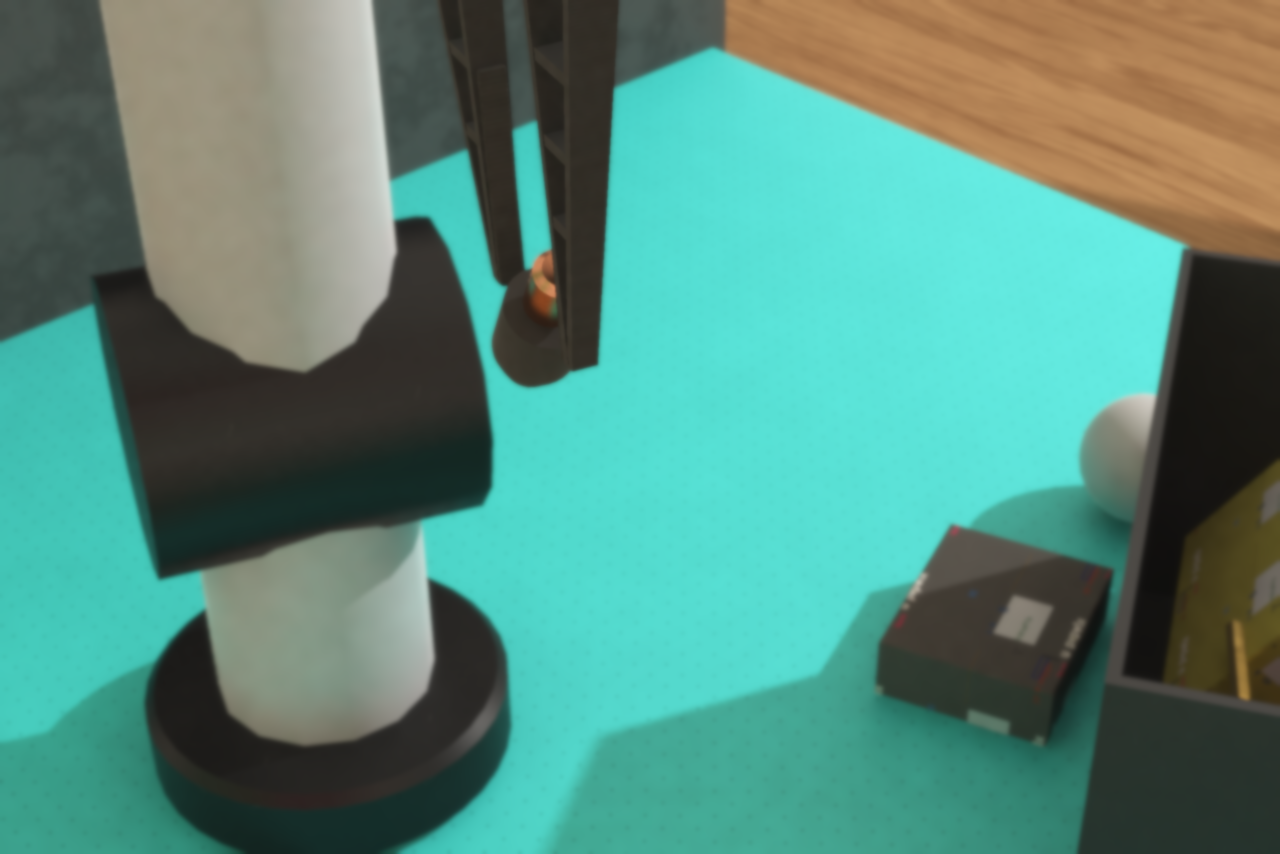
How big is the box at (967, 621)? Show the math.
Actual span ≈ 7.7 cm
Opposite edges: (903, 601), (1086, 660)
Span in the image = sqrt((1086 - 903)^2 + (660 - 601)^2) = 192 px
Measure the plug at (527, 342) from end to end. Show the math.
Actual span ≈ 2.1 cm
Opposite edges: (517, 274), (535, 387)
Span in the image = sqrt((535 - 517)^2 + (387 - 274)^2) = 114 px
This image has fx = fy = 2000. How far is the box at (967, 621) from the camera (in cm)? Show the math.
Depth = focal length * actual span / span in the image = 2000 * 7.7 / 192 = 80.2 cm
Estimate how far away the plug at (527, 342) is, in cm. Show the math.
Depth = focal length * actual span / span in the image = 2000 * 2.1 / 114 = 36.8 cm
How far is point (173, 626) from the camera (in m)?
0.856
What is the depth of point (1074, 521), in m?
0.911
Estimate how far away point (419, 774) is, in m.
0.736
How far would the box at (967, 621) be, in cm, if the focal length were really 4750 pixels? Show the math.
Depth = focal length * actual span / span in the image = 4750 * 7.7 / 192 = 190.5 cm
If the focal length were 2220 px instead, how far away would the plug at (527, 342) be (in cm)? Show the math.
Depth = focal length * actual span / span in the image = 2220 * 2.1 / 114 = 40.9 cm
